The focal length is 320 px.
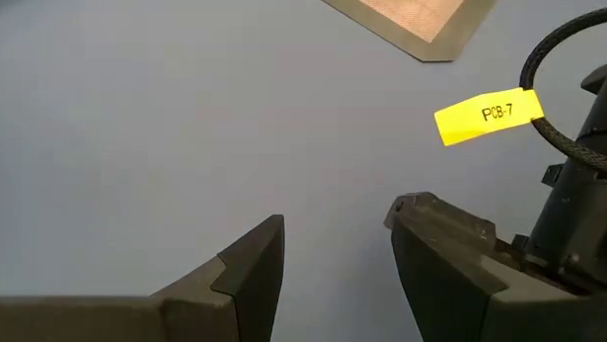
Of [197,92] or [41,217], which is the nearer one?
[41,217]

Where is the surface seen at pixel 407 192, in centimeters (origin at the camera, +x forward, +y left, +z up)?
(22.5, -7.4, -1.5)

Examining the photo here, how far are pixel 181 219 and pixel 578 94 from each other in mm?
358

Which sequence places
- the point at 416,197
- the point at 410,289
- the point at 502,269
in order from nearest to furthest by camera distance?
the point at 502,269, the point at 410,289, the point at 416,197

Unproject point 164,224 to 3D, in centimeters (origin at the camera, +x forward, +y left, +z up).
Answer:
(19.3, 8.4, -3.3)

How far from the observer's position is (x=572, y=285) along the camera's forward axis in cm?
12.8

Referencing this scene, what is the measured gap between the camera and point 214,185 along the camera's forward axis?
0.680 feet

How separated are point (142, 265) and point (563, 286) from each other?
0.684 ft

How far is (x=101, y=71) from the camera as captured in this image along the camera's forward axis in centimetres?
23.7

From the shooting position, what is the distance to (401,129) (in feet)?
0.817

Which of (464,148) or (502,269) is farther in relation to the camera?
(464,148)

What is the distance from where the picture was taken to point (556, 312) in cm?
4.2

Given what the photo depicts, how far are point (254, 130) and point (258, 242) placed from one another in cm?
15.8

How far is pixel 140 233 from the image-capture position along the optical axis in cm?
19.0

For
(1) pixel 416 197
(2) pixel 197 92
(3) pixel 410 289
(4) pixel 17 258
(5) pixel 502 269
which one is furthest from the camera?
(2) pixel 197 92

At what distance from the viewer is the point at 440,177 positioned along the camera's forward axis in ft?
0.770

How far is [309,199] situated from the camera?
0.699ft

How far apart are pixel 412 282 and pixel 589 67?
0.356m

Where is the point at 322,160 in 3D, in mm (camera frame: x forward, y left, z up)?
(229, -13, 7)

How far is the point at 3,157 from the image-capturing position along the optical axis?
19.8 cm

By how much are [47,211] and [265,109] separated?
151 mm

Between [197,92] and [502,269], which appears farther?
[197,92]

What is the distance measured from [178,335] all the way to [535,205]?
0.896 ft
